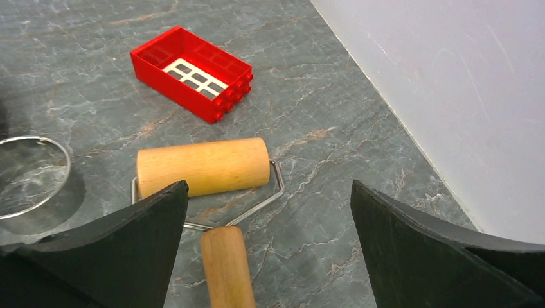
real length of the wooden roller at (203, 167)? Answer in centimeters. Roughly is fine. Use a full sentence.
The span of the wooden roller at (203, 167) along its longest direction is 9 centimeters.
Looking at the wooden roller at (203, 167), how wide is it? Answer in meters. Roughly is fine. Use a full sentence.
In reality, the wooden roller at (203, 167) is 0.04 meters wide.
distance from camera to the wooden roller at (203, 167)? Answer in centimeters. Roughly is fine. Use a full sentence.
From the viewpoint of this photo, the wooden roller at (203, 167) is 20 centimeters away.
